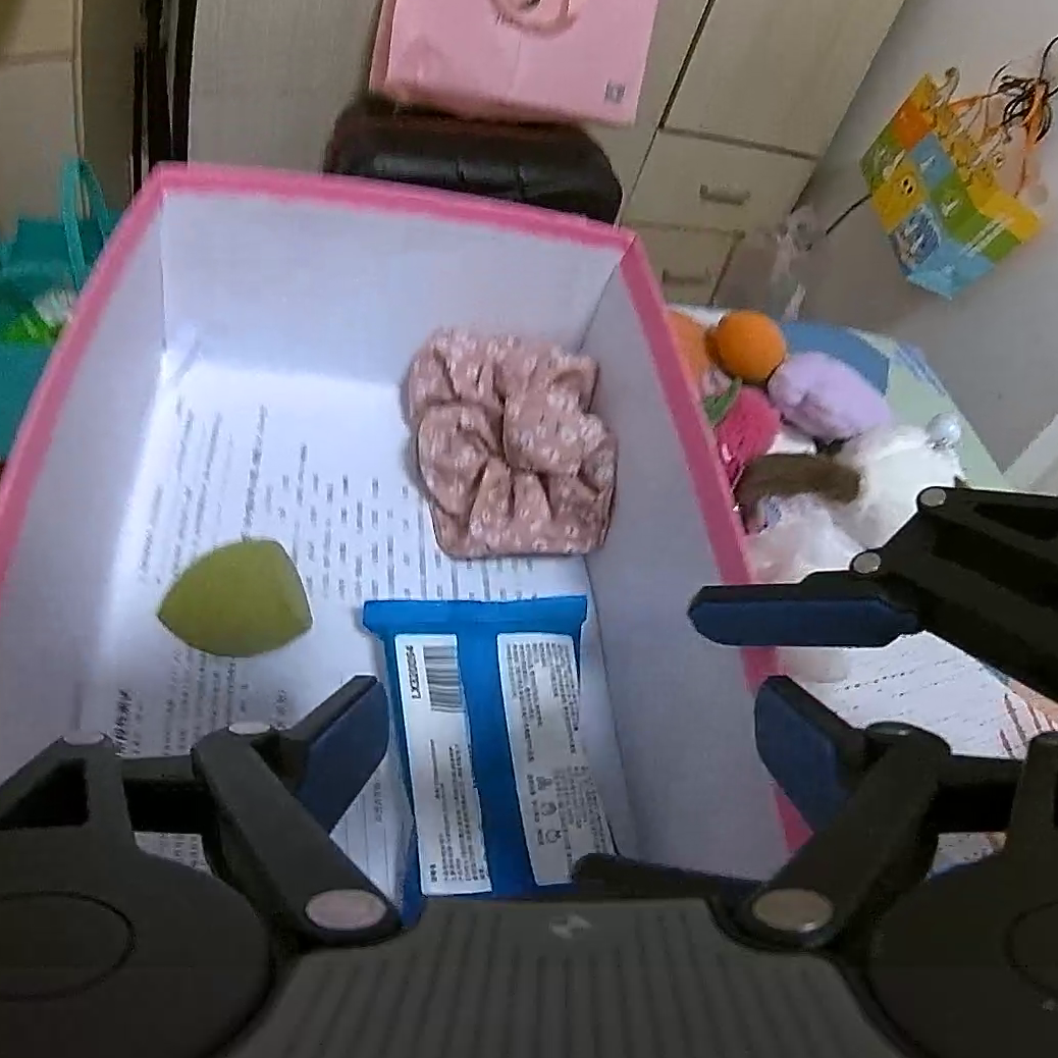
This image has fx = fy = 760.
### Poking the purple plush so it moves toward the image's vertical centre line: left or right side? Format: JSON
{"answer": "right"}

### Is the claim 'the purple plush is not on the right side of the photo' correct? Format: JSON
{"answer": "no"}

